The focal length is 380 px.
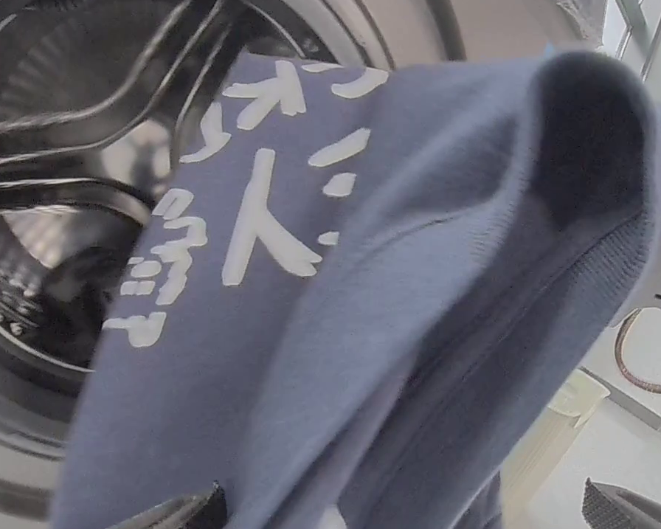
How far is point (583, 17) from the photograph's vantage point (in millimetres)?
267

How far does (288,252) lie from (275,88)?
6.7 centimetres

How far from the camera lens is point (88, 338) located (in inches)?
11.77

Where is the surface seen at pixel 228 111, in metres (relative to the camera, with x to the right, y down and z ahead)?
(-0.039, -0.057, 0.139)

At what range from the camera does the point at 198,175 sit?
0.132 m

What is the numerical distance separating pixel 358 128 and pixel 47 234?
1.484ft

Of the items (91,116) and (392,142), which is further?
(91,116)

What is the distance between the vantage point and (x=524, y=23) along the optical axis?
251 millimetres

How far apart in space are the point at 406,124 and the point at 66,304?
33.9cm

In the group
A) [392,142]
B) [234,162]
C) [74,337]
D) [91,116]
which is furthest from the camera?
[91,116]

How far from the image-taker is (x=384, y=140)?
0.110m

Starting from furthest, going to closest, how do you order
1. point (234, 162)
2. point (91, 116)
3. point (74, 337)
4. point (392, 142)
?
1. point (91, 116)
2. point (74, 337)
3. point (234, 162)
4. point (392, 142)

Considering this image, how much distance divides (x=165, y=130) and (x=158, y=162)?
0.039 meters

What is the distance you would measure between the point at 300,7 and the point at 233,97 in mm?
89

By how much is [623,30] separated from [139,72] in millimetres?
2340

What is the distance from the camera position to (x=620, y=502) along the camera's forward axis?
64mm

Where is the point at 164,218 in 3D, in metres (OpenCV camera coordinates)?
(-0.058, -0.016, 0.130)

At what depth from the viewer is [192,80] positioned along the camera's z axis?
42.4 centimetres

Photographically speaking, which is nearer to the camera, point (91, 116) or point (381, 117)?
point (381, 117)

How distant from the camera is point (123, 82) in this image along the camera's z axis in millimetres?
391

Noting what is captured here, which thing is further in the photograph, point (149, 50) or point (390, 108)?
point (149, 50)

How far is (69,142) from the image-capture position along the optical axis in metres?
0.386

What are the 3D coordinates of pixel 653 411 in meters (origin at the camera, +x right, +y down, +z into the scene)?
(1.865, 0.845, 1.635)
